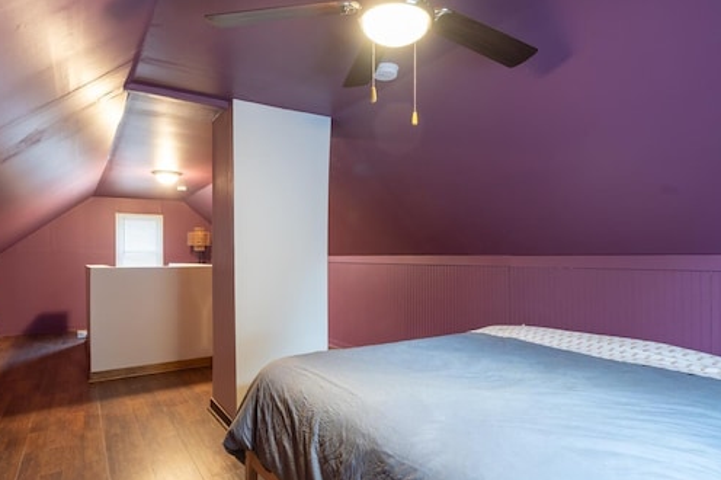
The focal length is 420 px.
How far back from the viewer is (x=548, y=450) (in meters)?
1.06

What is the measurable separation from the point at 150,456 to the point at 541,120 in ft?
9.58

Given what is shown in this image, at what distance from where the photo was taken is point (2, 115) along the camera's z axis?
6.48ft

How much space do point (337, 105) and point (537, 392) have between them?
7.24 ft

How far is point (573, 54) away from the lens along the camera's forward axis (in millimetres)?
1900

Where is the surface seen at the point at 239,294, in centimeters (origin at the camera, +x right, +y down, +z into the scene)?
(-82, 37, 283)

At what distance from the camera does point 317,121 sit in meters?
3.17

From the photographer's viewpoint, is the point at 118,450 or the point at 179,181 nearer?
the point at 118,450

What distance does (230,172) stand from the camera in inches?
115

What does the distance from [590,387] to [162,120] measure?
10.8 ft

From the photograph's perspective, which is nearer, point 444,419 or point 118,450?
point 444,419

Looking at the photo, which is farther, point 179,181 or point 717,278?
point 179,181

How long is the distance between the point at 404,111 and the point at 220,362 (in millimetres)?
2205

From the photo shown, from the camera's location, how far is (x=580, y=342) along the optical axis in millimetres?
2364

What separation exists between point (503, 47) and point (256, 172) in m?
1.82

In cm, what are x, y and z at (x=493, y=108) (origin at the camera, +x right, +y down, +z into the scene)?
(72, -71, 235)

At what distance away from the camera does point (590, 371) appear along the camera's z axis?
1.84 metres

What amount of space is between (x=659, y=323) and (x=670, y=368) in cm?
70

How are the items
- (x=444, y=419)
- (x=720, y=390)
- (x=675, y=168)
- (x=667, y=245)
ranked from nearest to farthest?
(x=444, y=419) → (x=720, y=390) → (x=675, y=168) → (x=667, y=245)

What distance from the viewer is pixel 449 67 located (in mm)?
2241

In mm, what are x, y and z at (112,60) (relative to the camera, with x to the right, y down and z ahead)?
(-1255, -903, 2166)

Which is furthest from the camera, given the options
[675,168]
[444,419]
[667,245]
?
[667,245]

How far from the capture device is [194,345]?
4.48 m
